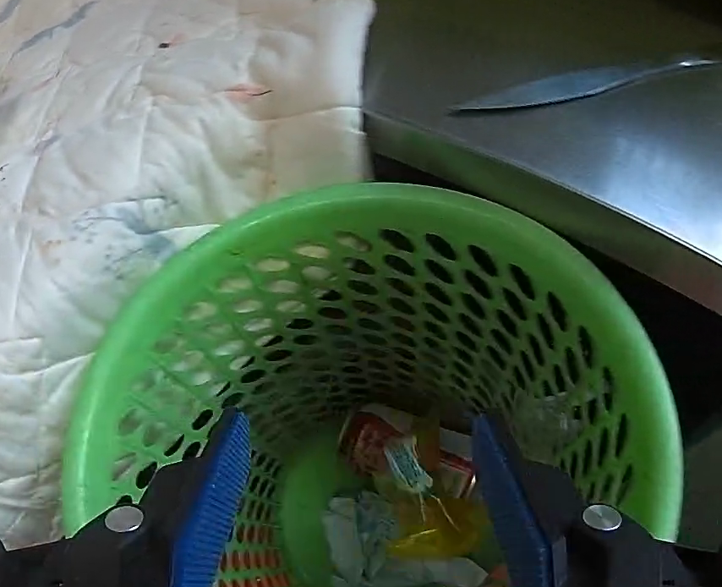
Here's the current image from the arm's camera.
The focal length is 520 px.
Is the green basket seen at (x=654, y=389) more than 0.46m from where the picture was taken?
No
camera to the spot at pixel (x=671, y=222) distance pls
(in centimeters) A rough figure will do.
20cm
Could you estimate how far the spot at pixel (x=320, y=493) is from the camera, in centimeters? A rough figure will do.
40cm
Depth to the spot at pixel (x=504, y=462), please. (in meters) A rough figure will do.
0.10m
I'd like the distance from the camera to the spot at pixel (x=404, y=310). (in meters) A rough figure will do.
0.32m
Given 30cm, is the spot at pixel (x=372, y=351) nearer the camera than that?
No
